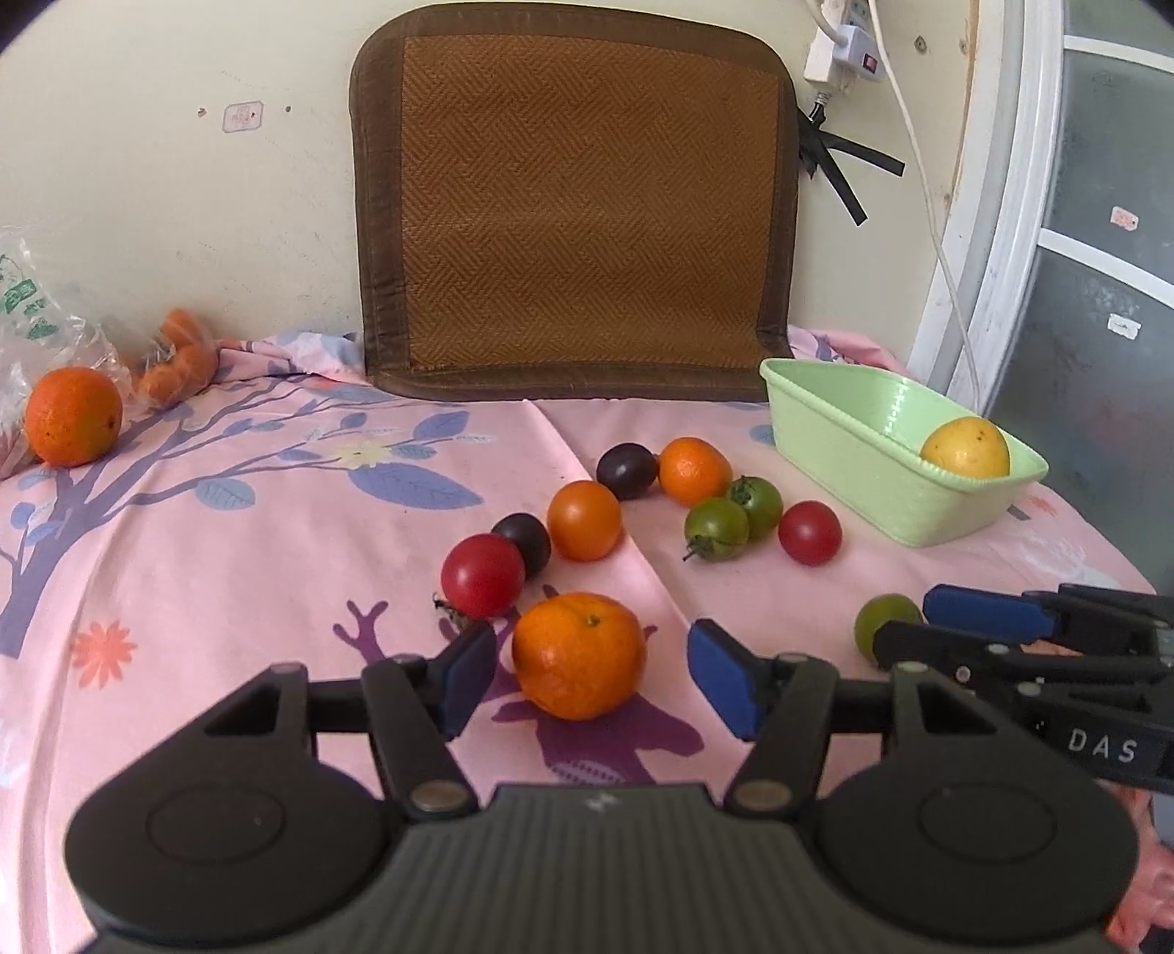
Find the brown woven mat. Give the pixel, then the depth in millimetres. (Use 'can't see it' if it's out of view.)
column 580, row 199, 391 millimeters
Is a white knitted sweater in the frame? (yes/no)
No
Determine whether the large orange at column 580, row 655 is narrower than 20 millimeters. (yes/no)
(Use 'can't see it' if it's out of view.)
No
